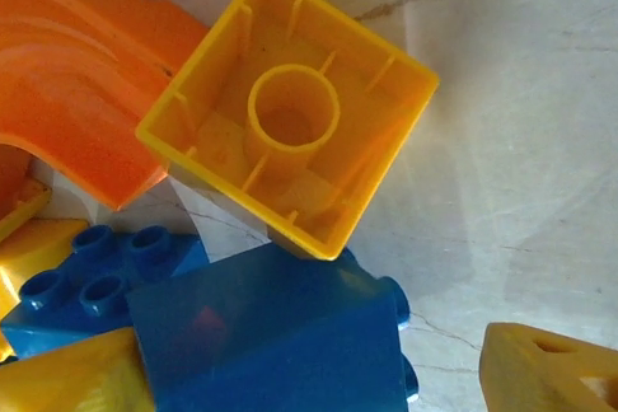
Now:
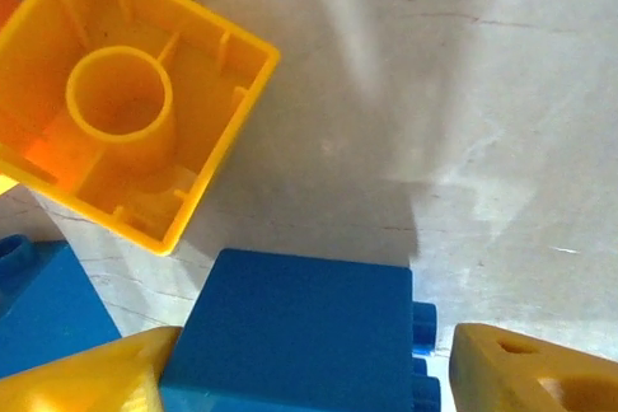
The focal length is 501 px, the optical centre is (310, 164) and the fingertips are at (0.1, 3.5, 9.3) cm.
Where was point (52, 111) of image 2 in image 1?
[205, 116]
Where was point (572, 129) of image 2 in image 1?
out of view
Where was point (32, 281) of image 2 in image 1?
[174, 270]
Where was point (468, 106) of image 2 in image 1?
[610, 137]
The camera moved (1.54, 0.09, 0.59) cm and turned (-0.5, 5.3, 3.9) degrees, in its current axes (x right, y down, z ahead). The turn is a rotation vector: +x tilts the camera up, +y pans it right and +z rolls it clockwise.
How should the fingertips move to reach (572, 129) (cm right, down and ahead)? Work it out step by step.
Same point in image 1: out of view, so can't triangulate
Depth ≈ 7.6 cm
Right of the camera = (x - centre x) * depth / focal length = (572 - 310) * 7.6 / 501 = 4.0 cm
Down from the camera = (y - centre y) * depth / focal length = (129 - 164) * 7.6 / 501 = -0.5 cm
From the fingertips = (right, down, depth) - fingertips = (4.0, -0.5, 7.6) - (0.1, 3.5, 9.3) = (3.9, -4.0, -1.7) cm
Between the fingers? no
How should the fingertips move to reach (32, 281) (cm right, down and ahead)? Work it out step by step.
Same point in image 1: (174, 270)
Lens distortion: small
Corrected for the turn = (174, 270) rotated by (0.5, -5.3, -3.9) degrees = (131, 279)
Disparity in x = 131 - 32 = 99 px
Pixels from centre = 131 - 310 = -179 px
Depth = (focal length * move right - pixels from centre * move ahead) / disparity = (501 * 1.54 - (-179) * 0.59) / 99 = (771.54 - (-105.61)) / 99 = 877.15 / 99 = 8.9 cm
Right of the camera = (x - centre x) * depth / focal length = (32 - 310) * 8.9 / 501 = -4.9 cm
Down from the camera = (y - centre y) * depth / focal length = (281 - 164) * 8.9 / 501 = 2.1 cm
From the fingertips = (right, down, depth) - fingertips = (-4.9, 2.1, 8.9) - (0.1, 3.5, 9.3) = (-5.0, -1.4, -0.4) cm
Between the fingers? no
